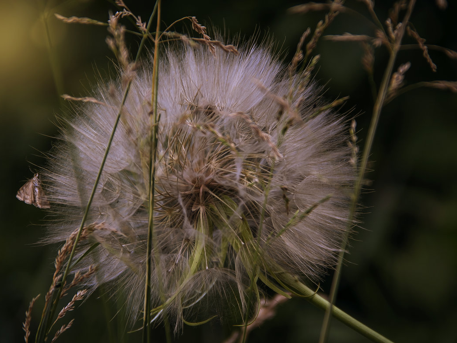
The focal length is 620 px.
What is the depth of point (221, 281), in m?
0.16
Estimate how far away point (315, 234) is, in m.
0.17
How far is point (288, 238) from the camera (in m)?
0.17
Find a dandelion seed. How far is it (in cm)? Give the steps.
Position in the image: (206, 184)
Opposite edges: (52, 228), (351, 150)
Size in the image = √((351 − 52)² + (228 − 150)²) = 309 px
Actual size ≈ 8.4 cm
Depth = focal length × actual size ÷ size in the image = 620 × 8.4 ÷ 309 = 16.9 cm
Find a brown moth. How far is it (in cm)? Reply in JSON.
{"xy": [33, 192], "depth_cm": 16.0}
